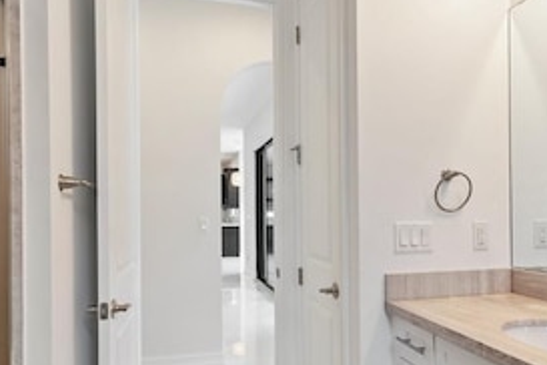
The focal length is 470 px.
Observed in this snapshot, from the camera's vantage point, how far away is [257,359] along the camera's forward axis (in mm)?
3690

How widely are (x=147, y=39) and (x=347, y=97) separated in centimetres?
218

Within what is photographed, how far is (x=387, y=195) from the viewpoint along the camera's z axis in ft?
5.40

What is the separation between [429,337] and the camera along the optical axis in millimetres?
1404

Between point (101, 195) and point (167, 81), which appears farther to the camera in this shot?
point (167, 81)

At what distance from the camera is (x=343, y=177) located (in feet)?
5.68

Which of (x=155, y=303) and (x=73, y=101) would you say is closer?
(x=73, y=101)

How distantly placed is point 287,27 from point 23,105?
152cm

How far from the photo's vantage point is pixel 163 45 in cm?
343

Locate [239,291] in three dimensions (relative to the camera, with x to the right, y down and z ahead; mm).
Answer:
(-476, 1630, 6940)

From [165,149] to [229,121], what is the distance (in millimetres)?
3553

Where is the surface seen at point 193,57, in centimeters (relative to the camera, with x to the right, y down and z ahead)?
(-57, -91, 349)

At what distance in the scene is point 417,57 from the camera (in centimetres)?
169

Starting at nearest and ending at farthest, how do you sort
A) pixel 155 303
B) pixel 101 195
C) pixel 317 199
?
pixel 101 195
pixel 317 199
pixel 155 303

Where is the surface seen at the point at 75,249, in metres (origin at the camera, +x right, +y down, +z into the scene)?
(-0.66, 0.23, 1.62)

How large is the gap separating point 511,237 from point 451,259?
28cm

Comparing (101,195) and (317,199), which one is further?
(317,199)

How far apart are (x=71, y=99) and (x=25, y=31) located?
12.4 inches

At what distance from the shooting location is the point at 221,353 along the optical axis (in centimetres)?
357

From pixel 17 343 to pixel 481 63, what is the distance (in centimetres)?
181

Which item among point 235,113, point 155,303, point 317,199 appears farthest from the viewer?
point 235,113

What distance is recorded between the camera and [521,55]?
1753 millimetres

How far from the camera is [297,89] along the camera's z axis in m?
2.38
